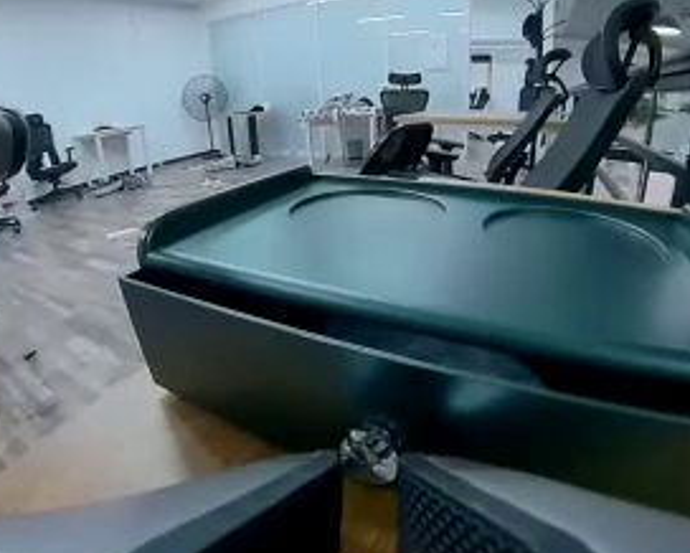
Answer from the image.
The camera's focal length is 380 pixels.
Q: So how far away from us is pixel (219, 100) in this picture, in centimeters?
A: Approximately 596.7cm.
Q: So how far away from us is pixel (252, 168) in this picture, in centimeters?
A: 527.6cm or so.
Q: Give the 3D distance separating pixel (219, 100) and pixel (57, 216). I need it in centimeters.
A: roughly 334.3cm
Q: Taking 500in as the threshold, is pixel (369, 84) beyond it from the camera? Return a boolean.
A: false
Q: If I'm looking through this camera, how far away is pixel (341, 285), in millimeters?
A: Looks like 135mm.
